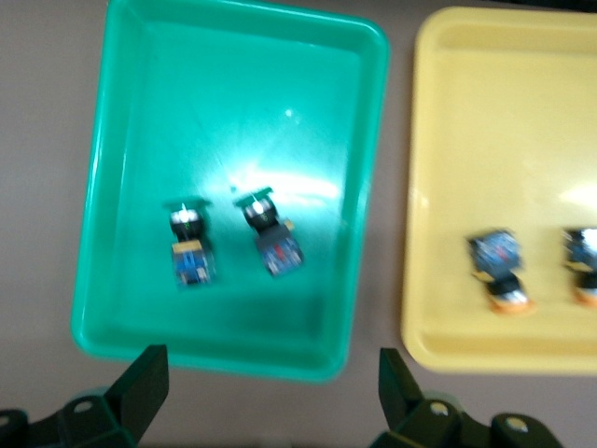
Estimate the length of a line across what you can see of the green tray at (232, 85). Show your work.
Actual size: about 25.0 cm
Edge pixels: (89, 168), (368, 202)
Apparent size = sqrt((368 - 89)^2 + (202 - 168)^2) = 281 px
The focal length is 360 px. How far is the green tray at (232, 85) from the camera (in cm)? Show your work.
Depth = focal length * actual size / apparent size = 360 * 25.0 / 281 = 32.0 cm
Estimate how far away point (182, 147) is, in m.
0.345
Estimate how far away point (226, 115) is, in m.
0.346
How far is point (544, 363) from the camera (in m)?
0.348
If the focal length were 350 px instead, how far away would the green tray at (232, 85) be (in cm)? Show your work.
Depth = focal length * actual size / apparent size = 350 * 25.0 / 281 = 31.1 cm
